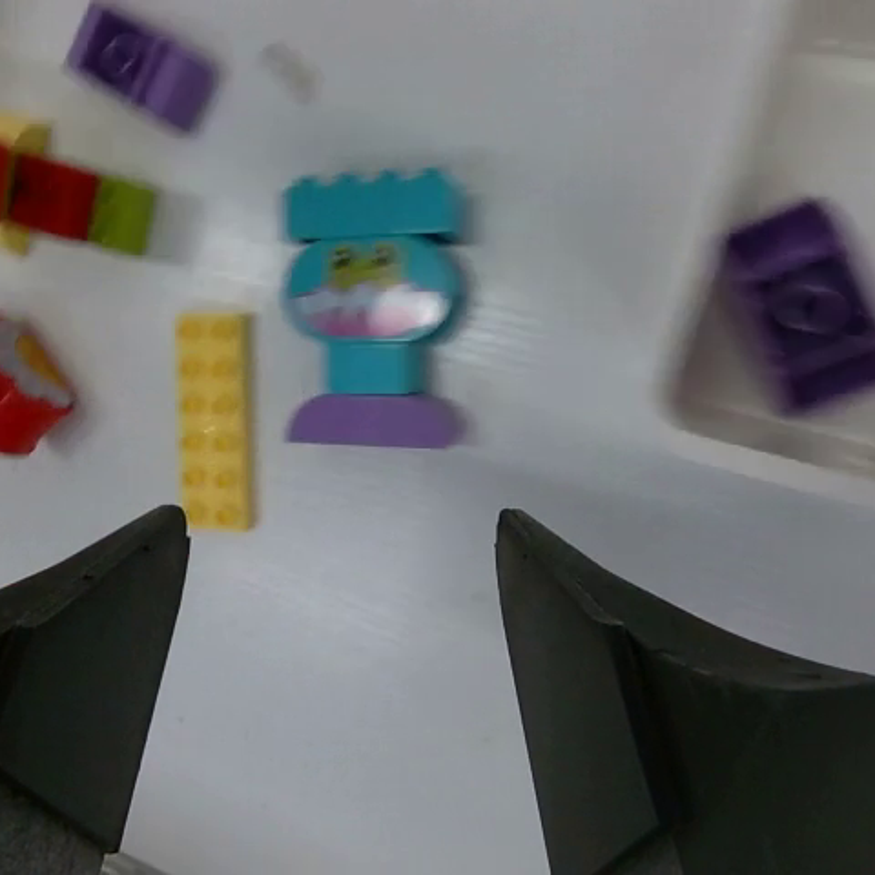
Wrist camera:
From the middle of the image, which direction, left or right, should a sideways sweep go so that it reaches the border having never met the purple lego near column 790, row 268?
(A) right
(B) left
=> B
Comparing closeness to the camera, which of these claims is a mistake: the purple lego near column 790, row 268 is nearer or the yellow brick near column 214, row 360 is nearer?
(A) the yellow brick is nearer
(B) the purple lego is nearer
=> A
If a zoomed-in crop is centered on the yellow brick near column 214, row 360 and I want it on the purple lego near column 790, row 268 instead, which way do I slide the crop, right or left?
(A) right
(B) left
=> A
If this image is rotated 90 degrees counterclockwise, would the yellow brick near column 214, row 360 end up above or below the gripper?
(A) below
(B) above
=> A
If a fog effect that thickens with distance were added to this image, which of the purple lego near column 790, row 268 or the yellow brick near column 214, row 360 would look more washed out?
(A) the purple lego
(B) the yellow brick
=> B
